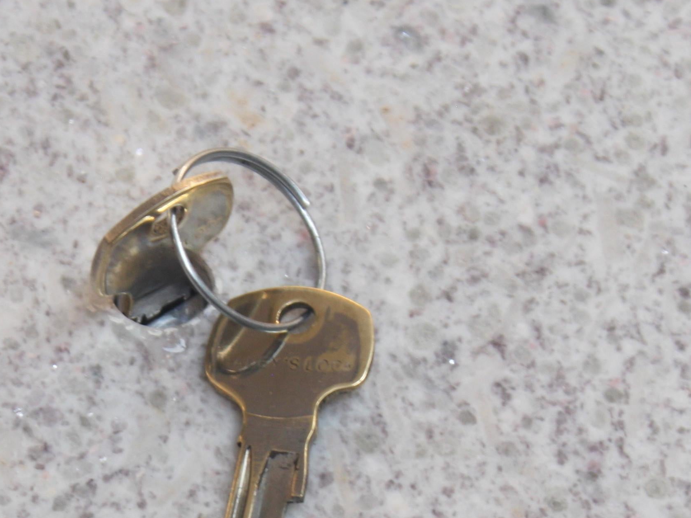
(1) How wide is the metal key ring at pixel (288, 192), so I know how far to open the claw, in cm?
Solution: Probably around 2.7 centimetres.
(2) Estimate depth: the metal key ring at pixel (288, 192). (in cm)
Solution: That's 23.6 centimetres.
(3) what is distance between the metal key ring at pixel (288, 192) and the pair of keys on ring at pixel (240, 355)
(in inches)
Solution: approx 1.0 inches
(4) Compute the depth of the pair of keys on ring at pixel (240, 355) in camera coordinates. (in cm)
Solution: Looks like 23.3 centimetres.
